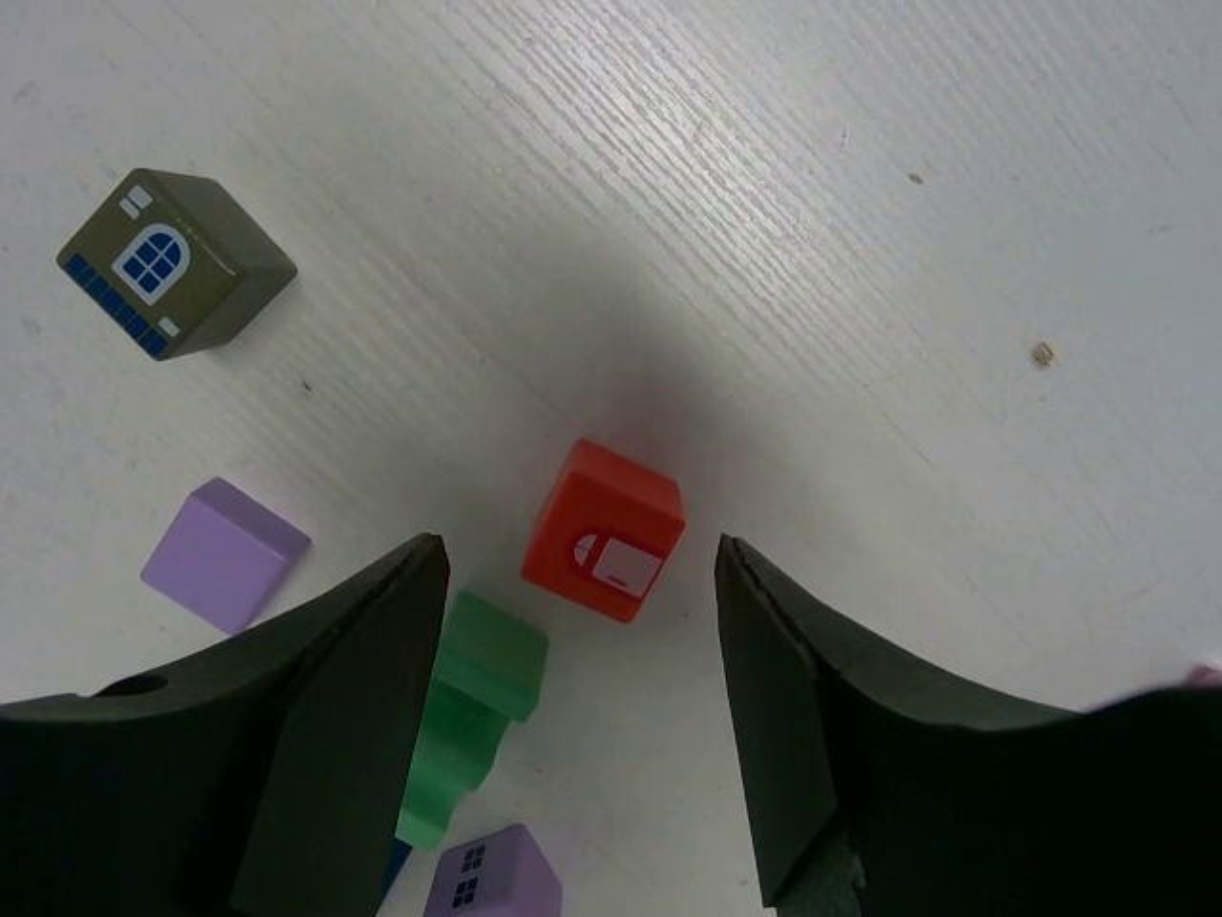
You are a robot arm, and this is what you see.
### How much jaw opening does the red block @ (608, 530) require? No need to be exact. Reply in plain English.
Width-wise, the red block @ (608, 530) comes in at 3 cm.

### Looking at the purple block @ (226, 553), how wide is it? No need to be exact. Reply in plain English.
The purple block @ (226, 553) has a width of 3 cm.

